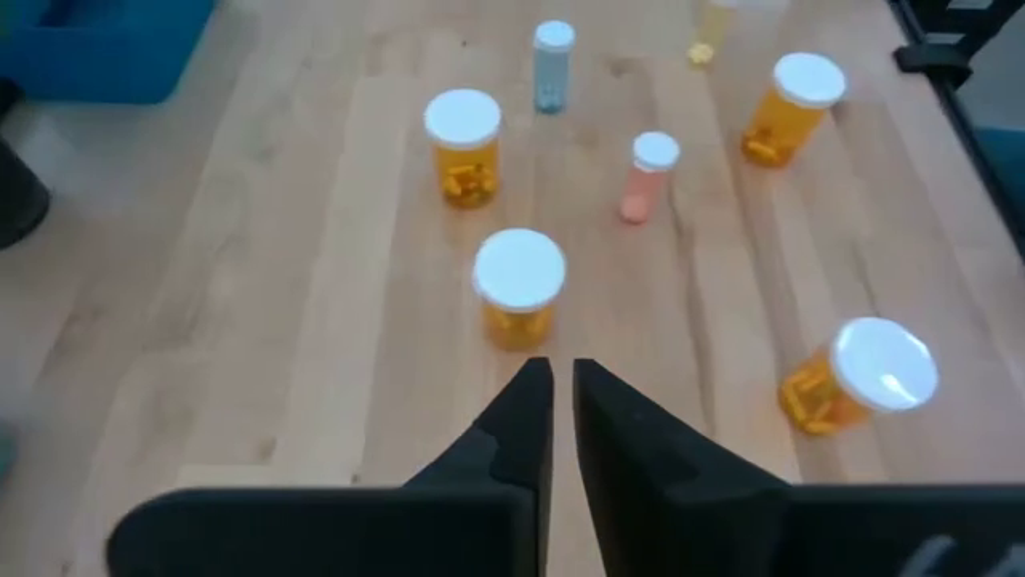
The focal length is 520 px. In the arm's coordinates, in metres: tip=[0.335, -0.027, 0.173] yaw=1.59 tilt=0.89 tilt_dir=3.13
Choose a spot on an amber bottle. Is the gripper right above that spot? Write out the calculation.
Amber bottle: at (519, 287)
Where the gripper would land: (526, 513)
Offset right in the image ≈ -0.006 m
Offset up in the image ≈ 0.091 m
Image right, in the arm's axes = (cos(yaw), sin(yaw)) = (cos(1.59), sin(1.59)) = (-0.019, 1.000)
Image up, in the arm's axes = (-sin(yaw), cos(yaw)) = (-1.000, -0.019)
Move = offset right × image right + offset up × image up = -0.006 × (-0.019, 1.000) + 0.091 × (-1.000, -0.019) = (-0.091, -0.008) m
Target = tip + move = (0.335, -0.027) + (-0.091, -0.008) = (0.244, -0.035) m
Distance to move = √((-0.091)² + (-0.008)²) = 0.091 m
Lined up (within 0.02 m)? 0.091 ≥ 0.02, so no
